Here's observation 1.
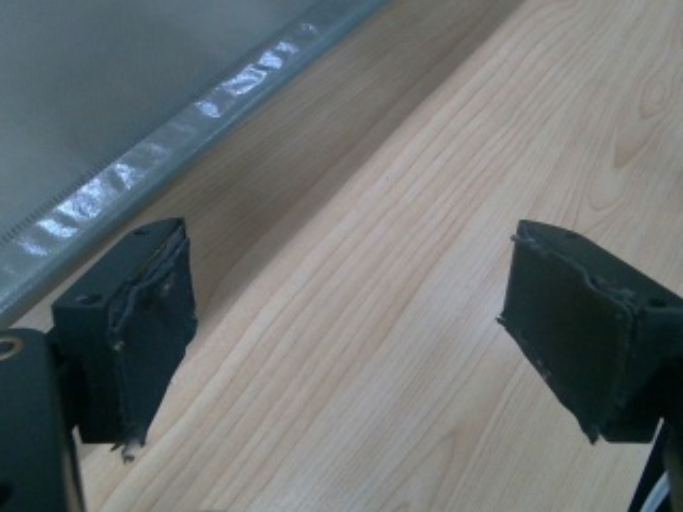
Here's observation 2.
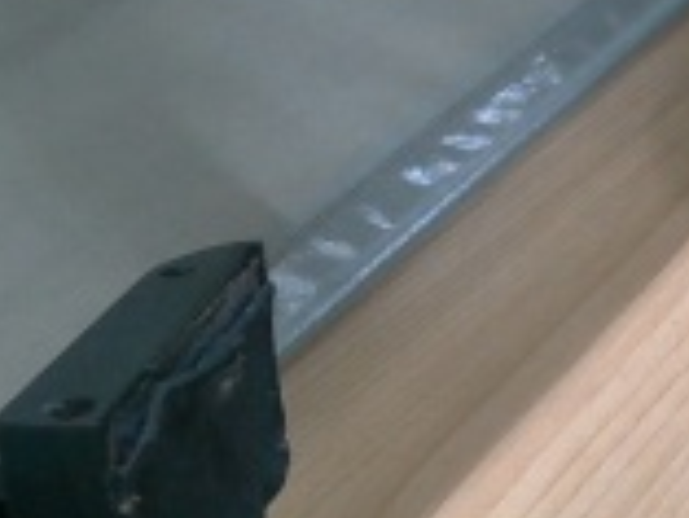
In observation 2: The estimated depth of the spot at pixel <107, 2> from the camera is 318 millimeters.
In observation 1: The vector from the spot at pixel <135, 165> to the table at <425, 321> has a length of 157 millimeters.
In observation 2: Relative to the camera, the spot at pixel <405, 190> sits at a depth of 295 millimeters.
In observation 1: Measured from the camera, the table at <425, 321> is 235 millimeters away.
